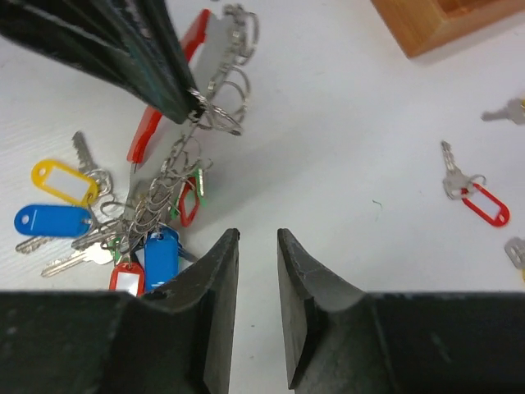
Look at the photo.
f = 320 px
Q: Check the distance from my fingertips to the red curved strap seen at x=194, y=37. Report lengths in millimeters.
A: 113 mm
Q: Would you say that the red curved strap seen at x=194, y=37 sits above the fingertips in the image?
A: Yes
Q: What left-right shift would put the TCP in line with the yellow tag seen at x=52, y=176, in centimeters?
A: Left by 14.6 cm
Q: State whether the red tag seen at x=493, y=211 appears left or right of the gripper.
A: Right
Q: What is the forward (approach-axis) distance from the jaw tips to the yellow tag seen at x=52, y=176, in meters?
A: 0.073 m
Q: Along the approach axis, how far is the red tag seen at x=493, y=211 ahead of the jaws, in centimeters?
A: 8.2 cm
